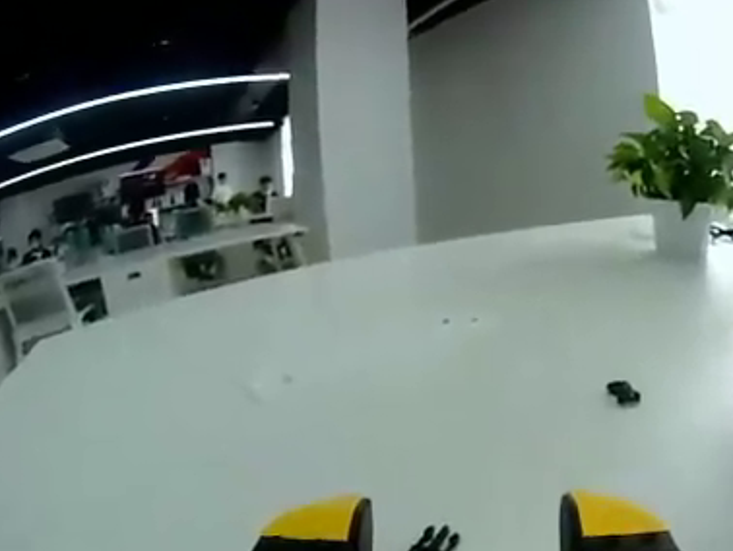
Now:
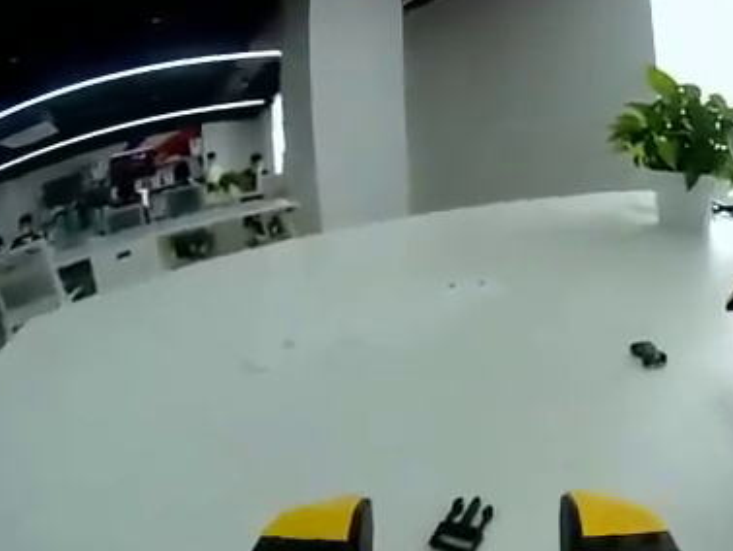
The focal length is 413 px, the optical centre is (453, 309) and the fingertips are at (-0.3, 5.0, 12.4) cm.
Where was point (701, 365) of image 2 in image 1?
[692, 398]
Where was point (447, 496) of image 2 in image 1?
[422, 523]
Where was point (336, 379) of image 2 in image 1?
[332, 409]
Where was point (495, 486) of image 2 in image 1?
[468, 514]
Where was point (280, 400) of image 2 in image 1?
[280, 428]
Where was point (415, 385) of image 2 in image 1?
[406, 417]
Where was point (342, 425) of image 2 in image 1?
[335, 453]
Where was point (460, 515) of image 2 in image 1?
[430, 540]
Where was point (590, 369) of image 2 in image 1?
[578, 403]
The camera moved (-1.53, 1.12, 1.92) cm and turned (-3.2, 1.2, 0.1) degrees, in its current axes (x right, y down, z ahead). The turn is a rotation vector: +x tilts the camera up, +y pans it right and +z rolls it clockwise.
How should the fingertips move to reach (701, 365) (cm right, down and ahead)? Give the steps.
Match in image 1: (692, 398)
Lens distortion: too large to triangulate
Depth by eye ≈ 27.4 cm
Right of the camera ≈ 19.0 cm
Down from the camera ≈ 4.3 cm
From the fingertips = (right, down, depth) - fingertips = (19.0, 4.3, 27.4) - (-0.3, 5.0, 12.4) = (19.3, -0.7, 15.0) cm
Would closing now pinch that exact spot? no
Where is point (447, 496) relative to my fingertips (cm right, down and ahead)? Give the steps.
Match in image 1: (422, 523)
Lens distortion: significant, but it mostly cancels in the depth
Without the rotation = (422, 523) rotated by (3.2, -1.2, -0.1) degrees = (415, 495)
Shift in x = 415 - 447 = -32 px
Pixels from centre = 415 - 453 = -38 px
Depth = (focal length · move right - pixels from centre · move ahead) / shift = (413 · (-1.53) - (-38) · 1.92) / (-32) = (-631.89 - (-72.96)) / (-32) = -558.93 / (-32) = 17.5 cm
Right of the camera ≈ -0.3 cm
Down from the camera ≈ 8.6 cm
From the fingertips = (right, down, depth) - fingertips = (-0.3, 8.6, 17.5) - (-0.3, 5.0, 12.4) = (0.0, 3.6, 5.1) cm
Would closing now pinch that exact spot? no
